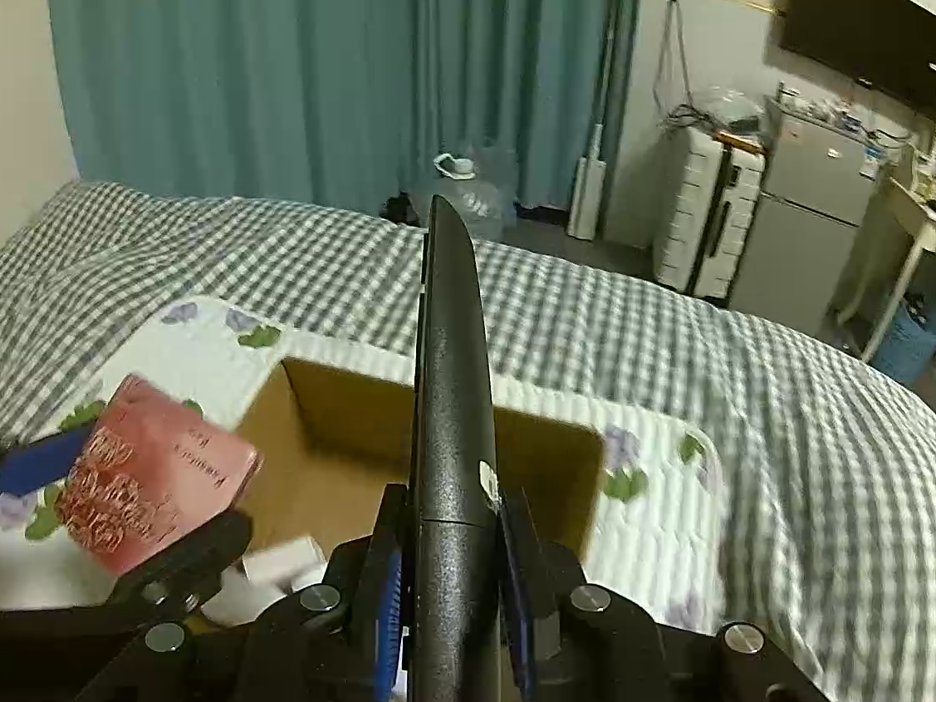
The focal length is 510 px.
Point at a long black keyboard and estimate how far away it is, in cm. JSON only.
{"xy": [454, 350], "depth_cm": 12.6}
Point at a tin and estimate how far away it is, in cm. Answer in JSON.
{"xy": [155, 483], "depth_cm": 14.7}
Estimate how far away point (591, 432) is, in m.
0.30
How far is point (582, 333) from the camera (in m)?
0.49
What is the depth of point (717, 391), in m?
0.43
